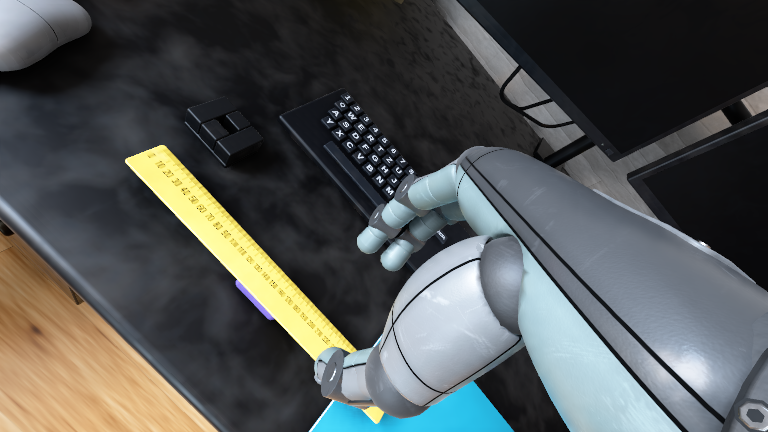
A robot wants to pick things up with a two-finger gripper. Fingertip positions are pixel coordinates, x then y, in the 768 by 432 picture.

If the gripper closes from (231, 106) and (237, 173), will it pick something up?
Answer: Yes

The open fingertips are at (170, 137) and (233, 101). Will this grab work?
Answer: Yes

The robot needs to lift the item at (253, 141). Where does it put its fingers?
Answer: [[200, 166], [261, 132]]

